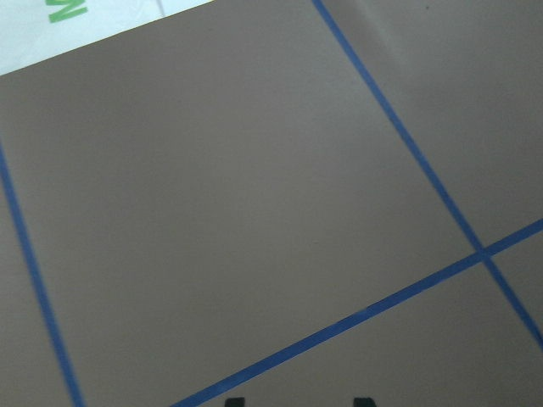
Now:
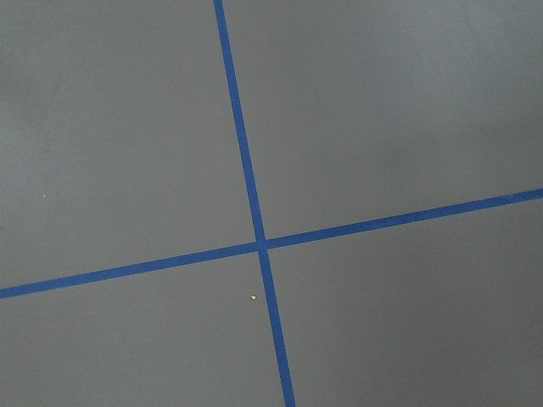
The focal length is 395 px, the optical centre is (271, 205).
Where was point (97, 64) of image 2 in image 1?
out of view
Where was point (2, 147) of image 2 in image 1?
out of view
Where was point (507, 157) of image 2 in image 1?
[360, 262]
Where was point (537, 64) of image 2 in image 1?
[368, 152]
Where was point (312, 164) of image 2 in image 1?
[151, 328]
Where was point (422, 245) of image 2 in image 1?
[290, 393]
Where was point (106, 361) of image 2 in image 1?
out of view
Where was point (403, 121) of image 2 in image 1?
[242, 251]
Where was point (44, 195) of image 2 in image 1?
out of view
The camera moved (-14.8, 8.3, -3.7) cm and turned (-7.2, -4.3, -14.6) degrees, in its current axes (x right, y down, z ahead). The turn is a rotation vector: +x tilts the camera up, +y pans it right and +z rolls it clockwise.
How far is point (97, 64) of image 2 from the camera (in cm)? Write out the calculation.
In image 1: out of view, so can't triangulate
Estimated depth: about 44.8 cm
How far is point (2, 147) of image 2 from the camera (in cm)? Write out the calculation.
In image 1: out of view, so can't triangulate
Estimated depth: about 43.2 cm
